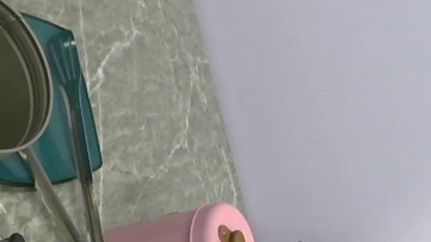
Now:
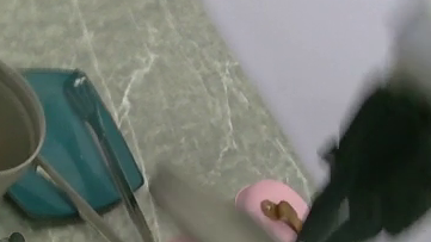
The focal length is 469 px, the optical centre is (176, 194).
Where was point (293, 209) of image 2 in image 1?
[244, 239]
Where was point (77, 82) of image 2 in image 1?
[65, 45]
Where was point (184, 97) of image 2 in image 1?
[154, 83]
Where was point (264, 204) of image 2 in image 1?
[221, 229]
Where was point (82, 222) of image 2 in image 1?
[33, 192]
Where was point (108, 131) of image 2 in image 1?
[79, 102]
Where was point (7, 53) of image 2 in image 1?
out of view
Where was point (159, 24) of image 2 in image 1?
out of view
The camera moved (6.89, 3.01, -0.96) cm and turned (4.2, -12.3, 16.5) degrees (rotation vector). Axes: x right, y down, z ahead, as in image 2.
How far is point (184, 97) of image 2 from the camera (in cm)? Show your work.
Match in image 1: (154, 83)
Lens distortion: small
With the camera's turn undone = (154, 83) rotated by (-4.2, 12.3, -16.5) degrees = (228, 114)
Disparity in x = 228 - 184 = 44 px
Pixels from centre = 228 - 176 = 52 px
Depth = (focal length · move right - pixels from centre · move ahead) / disparity = (469 · 6.89 - 52 · (-0.96)) / 44 = (3231.41 - (-49.92)) / 44 = 3281.33 / 44 = 74.6 cm
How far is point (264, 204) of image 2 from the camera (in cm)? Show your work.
Match in image 1: (221, 229)
Lens distortion: small
With the camera's turn undone = (221, 229) rotated by (-4.2, 12.3, -16.5) degrees = (340, 236)
Disparity in x = 340 - 264 = 76 px
Pixels from centre = 340 - 176 = 164 px
Depth = (focal length · move right - pixels from centre · move ahead) / disparity = (469 · 6.89 - 164 · (-0.96)) / 76 = (3231.41 - (-157.44)) / 76 = 3388.85 / 76 = 44.6 cm
